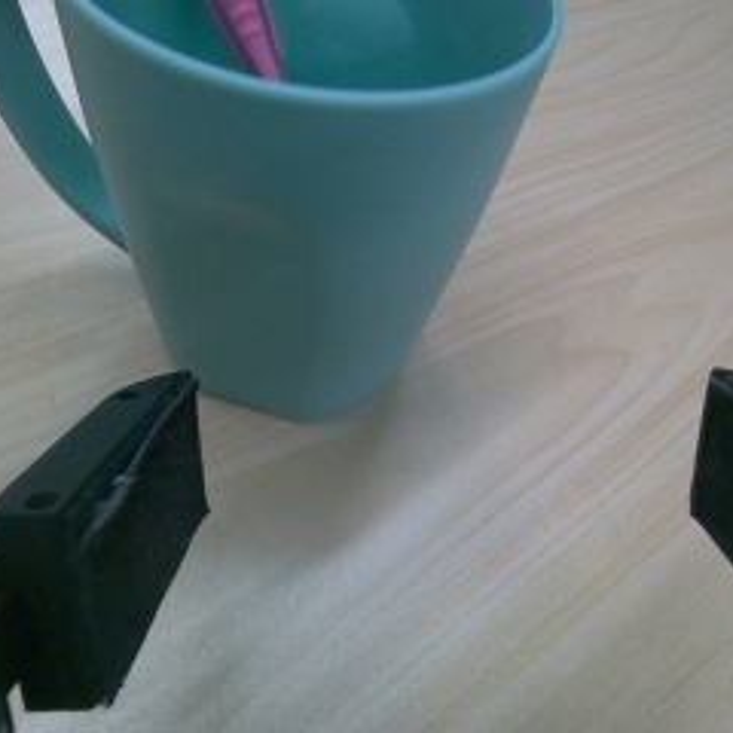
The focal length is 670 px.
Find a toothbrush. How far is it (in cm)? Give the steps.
Pixel: (248, 35)
Edge pixels: (228, 43), (275, 31)
Size in pixels = √((275 − 228)² + (43 − 31)²) = 49 px
Actual size ≈ 1.0 cm
Distance from the camera = focal length × actual size / size in pixels = 670 × 1.0 / 49 = 13.7 cm
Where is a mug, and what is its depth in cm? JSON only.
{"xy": [309, 196], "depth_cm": 10.3}
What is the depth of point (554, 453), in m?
0.183
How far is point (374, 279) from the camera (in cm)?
12.6
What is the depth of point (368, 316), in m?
0.138
